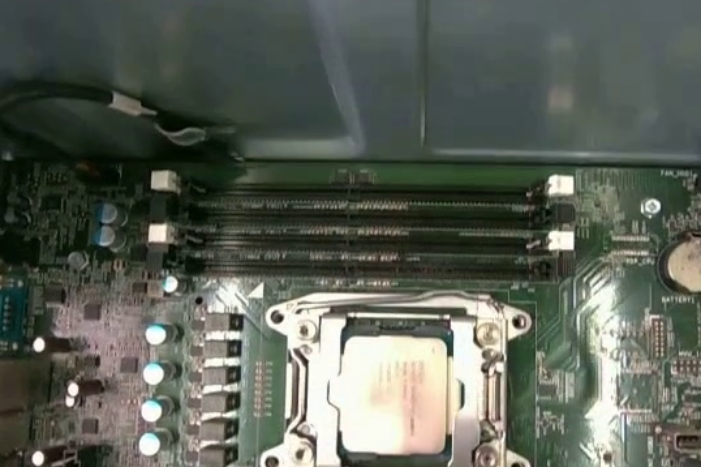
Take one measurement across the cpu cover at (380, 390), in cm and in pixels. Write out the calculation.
Real span ≈ 8.3 cm
Endpoints: (286, 391), (506, 389)
Span in pixels = √((506 - 286)² + (391 - 389)²) = 220 px
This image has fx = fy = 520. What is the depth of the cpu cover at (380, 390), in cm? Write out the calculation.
Depth = focal length × real span / span in pixels = 520 × 8.3 / 220 = 19.6 cm
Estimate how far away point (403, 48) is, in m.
0.130
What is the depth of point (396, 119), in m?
0.171
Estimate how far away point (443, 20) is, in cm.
11.8
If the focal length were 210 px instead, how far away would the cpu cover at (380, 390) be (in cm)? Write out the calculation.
Depth = focal length × real span / span in pixels = 210 × 8.3 / 220 = 7.9 cm
